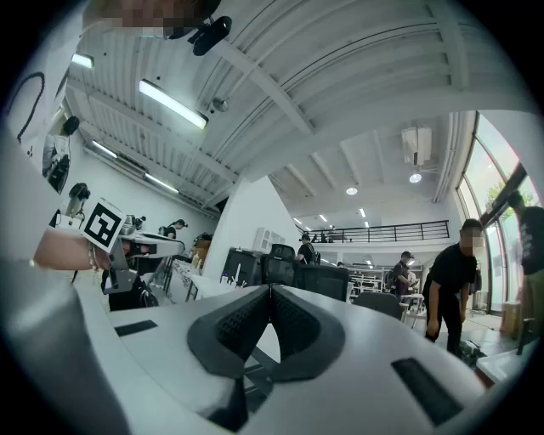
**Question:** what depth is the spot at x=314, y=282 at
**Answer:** 115.9 cm

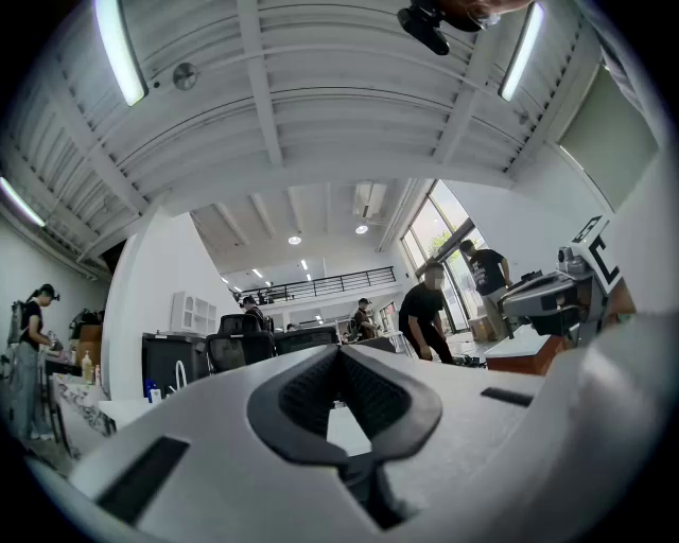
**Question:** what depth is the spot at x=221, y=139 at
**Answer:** 101.9 cm

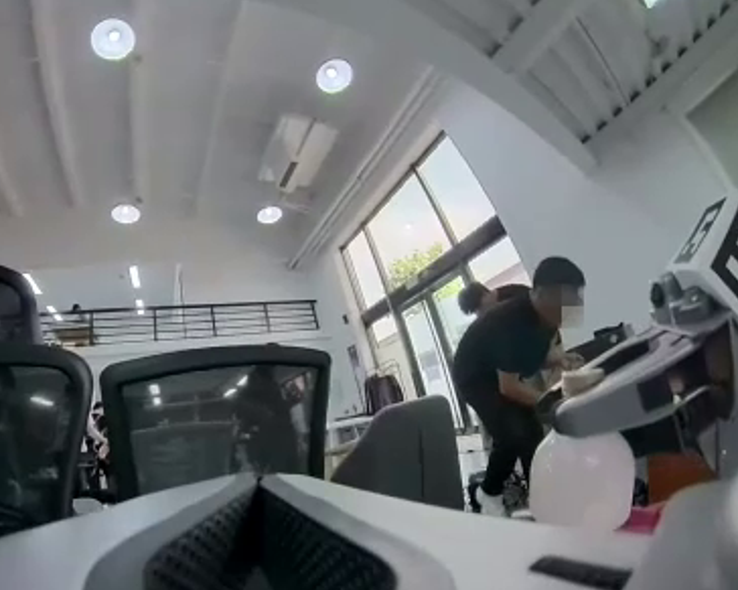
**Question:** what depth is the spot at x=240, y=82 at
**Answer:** 411.7 cm

